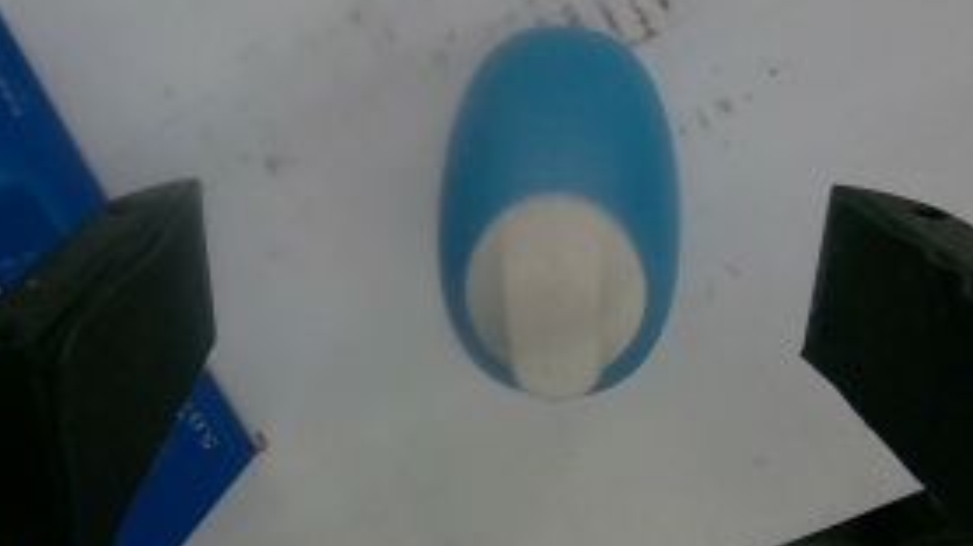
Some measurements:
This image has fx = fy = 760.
the white cap, width
[millimetres]
Answer:
33
How far from the rounded blue plastic bottle near 561,166 is the white cap near 558,281? [millimetres]
Answer:
29
Who's closer to the camera, the rounded blue plastic bottle or the white cap?
Answer:
white cap
